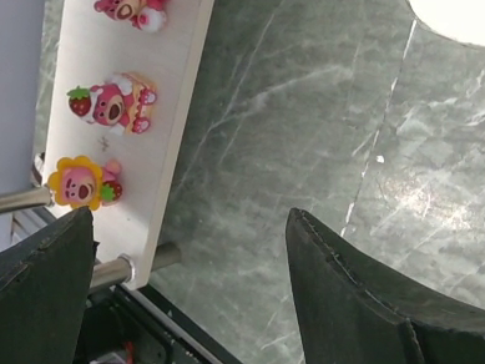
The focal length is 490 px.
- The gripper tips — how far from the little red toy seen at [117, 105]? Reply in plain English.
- The distance from the fingertips to the little red toy seen at [117, 105] is 287 millimetres.
